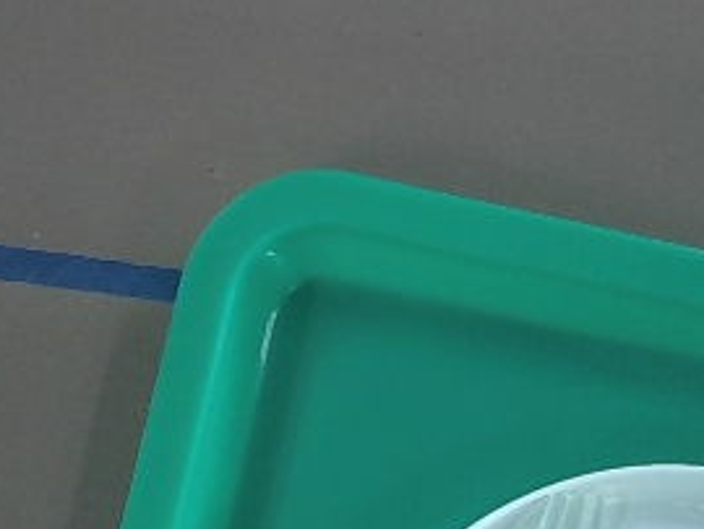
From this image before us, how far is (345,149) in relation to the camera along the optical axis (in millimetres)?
347

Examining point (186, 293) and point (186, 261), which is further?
point (186, 261)

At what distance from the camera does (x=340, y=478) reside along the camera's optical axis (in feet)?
1.091

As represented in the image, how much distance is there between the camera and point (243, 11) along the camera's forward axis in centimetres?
35.1

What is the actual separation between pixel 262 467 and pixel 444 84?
0.395 feet

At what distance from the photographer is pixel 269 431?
0.333 metres

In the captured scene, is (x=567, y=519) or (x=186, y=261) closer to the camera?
(x=567, y=519)

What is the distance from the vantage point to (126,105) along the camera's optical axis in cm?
34.7

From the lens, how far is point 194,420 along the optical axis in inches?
11.93

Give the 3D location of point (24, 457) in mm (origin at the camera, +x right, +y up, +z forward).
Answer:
(-91, -54, 333)

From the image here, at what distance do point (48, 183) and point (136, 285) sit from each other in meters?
0.039

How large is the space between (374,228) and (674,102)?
0.102 metres

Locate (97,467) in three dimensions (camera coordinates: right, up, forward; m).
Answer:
(-0.071, -0.057, 0.333)

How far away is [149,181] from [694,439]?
0.169 metres

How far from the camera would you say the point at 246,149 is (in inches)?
13.62

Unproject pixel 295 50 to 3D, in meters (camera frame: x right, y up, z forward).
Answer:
(-0.016, 0.061, 0.350)

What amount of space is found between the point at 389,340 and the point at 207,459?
63 millimetres

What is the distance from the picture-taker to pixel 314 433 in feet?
1.096

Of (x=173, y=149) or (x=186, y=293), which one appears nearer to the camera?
(x=186, y=293)

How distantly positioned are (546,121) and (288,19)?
7.9 centimetres

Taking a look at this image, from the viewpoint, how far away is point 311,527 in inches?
12.99
